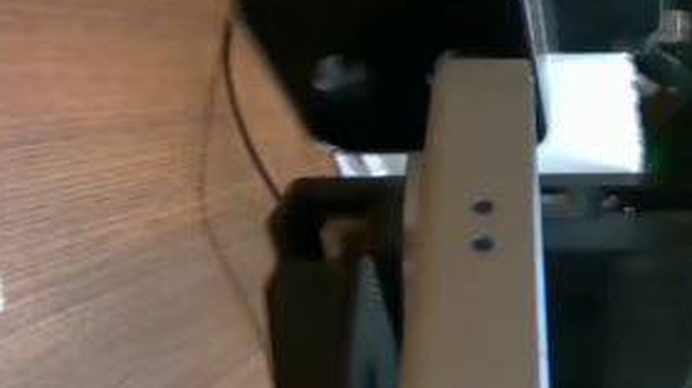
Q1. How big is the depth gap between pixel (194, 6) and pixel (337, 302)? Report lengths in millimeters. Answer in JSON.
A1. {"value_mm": 355}

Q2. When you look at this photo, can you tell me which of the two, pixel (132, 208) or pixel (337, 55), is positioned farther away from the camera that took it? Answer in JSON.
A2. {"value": "pixel (132, 208)"}

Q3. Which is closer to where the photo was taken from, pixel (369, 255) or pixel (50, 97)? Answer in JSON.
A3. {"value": "pixel (369, 255)"}

